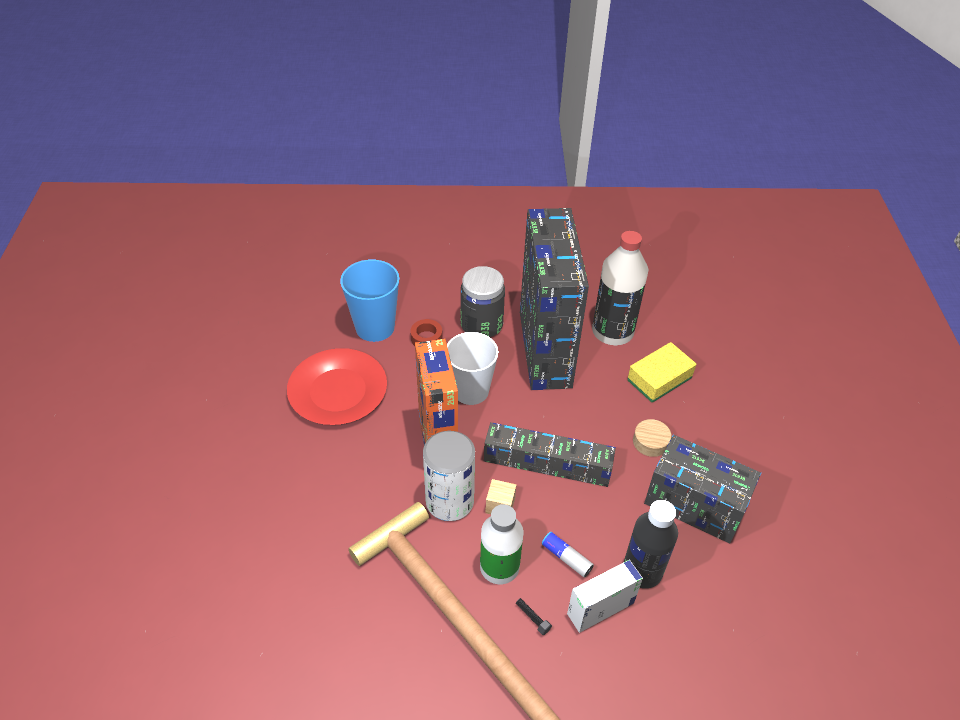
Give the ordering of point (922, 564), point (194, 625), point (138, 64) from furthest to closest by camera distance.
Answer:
point (138, 64), point (922, 564), point (194, 625)

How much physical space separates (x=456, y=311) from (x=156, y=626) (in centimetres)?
65.3

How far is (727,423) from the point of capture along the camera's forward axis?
1252 mm

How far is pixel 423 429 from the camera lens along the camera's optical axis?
3.873ft

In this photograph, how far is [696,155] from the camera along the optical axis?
300.1 centimetres

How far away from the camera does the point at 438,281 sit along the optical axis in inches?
56.84

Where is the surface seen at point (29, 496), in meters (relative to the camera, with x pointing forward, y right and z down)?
(1.148, -0.613, 0.186)

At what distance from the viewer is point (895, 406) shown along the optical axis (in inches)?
50.37

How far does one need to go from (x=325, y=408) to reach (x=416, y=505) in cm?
23.1

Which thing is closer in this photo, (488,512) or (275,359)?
(488,512)

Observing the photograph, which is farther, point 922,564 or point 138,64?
point 138,64

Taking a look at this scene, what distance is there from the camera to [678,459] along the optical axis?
3.646 feet

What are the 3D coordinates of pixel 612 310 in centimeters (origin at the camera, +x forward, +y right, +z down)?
(129.8, 20.4, -7.6)

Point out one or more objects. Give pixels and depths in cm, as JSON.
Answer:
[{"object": "box", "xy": [549, 454], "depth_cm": 115.3}]

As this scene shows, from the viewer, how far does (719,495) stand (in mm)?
1076

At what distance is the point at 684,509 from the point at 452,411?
13.20 inches

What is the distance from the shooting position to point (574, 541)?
1.12m

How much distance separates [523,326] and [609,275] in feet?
0.56
